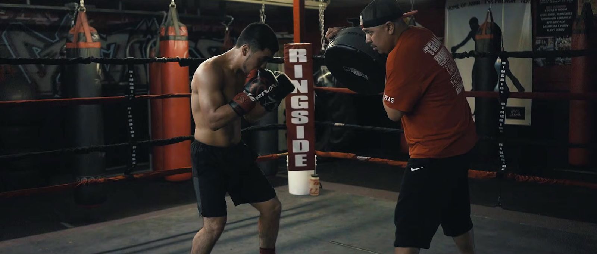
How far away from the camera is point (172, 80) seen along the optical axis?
4844 mm

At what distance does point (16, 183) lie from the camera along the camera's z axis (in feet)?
15.0

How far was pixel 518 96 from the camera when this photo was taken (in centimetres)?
319

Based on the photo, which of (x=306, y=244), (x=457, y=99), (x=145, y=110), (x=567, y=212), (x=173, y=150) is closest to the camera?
(x=457, y=99)

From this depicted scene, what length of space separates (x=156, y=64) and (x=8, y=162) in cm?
139

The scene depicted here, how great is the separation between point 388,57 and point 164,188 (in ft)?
10.6

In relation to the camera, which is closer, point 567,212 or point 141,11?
point 567,212

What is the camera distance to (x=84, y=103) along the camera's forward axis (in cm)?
312

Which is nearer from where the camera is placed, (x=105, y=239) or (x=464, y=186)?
(x=464, y=186)

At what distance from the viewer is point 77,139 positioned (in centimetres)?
409

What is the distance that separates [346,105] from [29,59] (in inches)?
152

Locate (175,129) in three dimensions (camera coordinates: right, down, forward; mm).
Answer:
(-1031, 20, 4895)

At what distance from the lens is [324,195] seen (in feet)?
13.4

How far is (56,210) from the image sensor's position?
3.93 meters

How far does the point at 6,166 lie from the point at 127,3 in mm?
1851

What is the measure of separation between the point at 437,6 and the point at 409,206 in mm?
4811

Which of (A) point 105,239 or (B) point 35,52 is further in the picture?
(B) point 35,52

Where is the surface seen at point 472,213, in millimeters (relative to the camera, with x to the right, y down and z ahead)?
(1055, 525, 3527)

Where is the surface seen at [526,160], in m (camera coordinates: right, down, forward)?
(2.22, 0.33, 5.68)

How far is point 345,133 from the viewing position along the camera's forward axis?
627 centimetres

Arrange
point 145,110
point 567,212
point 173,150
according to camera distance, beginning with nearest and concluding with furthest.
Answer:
1. point 567,212
2. point 173,150
3. point 145,110

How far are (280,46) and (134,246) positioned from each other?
167 inches

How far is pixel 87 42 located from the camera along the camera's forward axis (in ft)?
13.1
